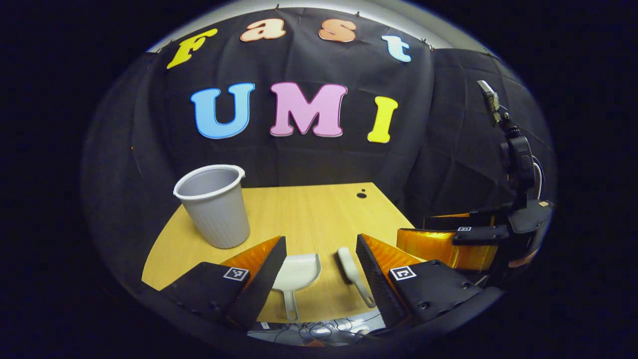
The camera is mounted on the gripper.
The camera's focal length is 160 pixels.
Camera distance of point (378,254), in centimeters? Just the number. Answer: 9.7
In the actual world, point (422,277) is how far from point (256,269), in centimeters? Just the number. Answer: 9.9
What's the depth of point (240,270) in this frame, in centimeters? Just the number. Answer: 7.5
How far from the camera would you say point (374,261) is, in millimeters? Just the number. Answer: 90
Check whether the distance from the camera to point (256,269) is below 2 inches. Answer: no
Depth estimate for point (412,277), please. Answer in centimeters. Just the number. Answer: 5.7
